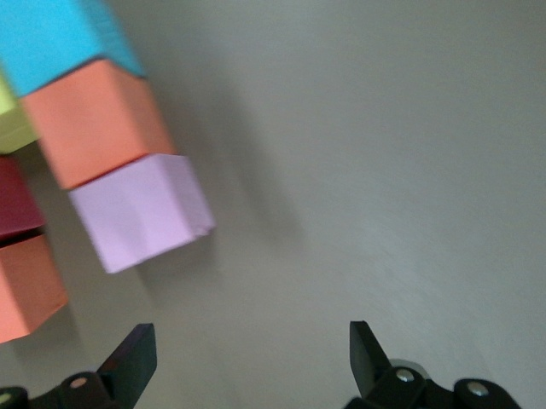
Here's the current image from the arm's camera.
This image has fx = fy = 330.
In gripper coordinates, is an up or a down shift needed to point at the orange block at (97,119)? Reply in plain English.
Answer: In the gripper's own frame, the vertical direction toward the orange block at (97,119) is up.
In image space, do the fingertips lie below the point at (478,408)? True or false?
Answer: False.
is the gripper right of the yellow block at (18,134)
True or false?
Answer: true
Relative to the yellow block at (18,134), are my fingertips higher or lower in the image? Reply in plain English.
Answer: In the image, the fingertips appear lower than the yellow block at (18,134).
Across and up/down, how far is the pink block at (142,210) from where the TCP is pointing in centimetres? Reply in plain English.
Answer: The horizontal and vertical correction to target the pink block at (142,210) is 7.2 centimeters left and 5.1 centimeters up.
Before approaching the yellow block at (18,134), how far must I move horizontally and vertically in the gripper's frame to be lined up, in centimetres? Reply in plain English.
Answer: Aligning the claw with the yellow block at (18,134) in the gripper's own frame takes 17.9 centimeters left and 10.3 centimeters up.
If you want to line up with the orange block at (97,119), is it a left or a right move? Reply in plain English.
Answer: To grasp the orange block at (97,119), the jaws have to slide left.
